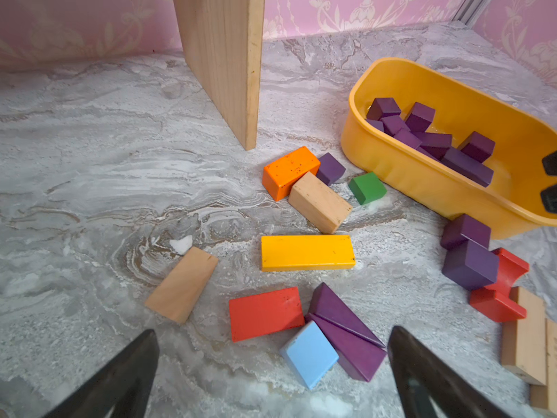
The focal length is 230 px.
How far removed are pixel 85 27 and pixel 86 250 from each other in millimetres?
331

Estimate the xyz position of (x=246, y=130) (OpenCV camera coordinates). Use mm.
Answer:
(-37, -85, 267)

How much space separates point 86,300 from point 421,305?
30.2cm

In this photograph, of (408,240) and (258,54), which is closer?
(258,54)

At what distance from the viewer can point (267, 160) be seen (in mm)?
292

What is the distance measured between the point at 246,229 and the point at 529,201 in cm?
32.6

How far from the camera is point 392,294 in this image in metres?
0.233

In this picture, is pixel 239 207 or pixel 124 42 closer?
pixel 239 207

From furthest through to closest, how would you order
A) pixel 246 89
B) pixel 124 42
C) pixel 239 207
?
pixel 124 42, pixel 239 207, pixel 246 89

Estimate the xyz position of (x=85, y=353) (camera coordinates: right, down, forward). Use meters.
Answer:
(-0.148, 0.104, 0.179)

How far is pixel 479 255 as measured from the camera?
0.230 m

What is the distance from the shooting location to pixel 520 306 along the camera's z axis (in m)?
0.212

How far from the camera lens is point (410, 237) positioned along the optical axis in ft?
0.873

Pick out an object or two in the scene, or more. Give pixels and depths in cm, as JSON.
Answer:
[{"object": "table", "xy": [51, 181], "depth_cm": 24.1}, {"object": "orange block", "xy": [290, 170], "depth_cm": 25.2}, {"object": "light blue block", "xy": [307, 353], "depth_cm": 17.3}]

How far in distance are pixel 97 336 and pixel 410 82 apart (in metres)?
0.446

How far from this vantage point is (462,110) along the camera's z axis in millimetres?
321

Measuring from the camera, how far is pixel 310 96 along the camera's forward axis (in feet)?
1.189

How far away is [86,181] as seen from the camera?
247 millimetres
